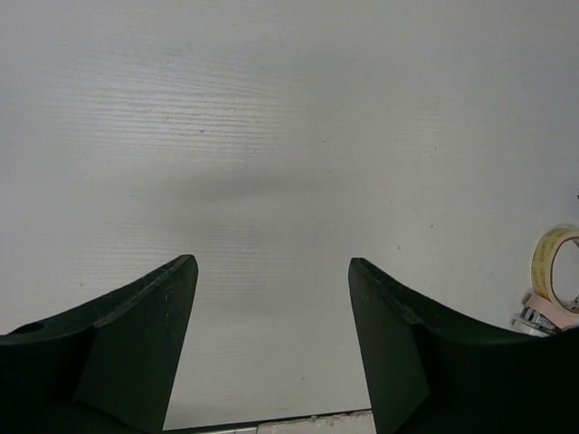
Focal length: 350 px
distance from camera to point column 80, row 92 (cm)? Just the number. 25.6
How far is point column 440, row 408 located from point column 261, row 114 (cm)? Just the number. 25.7
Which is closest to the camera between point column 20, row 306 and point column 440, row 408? point column 440, row 408
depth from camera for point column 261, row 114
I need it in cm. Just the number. 28.7
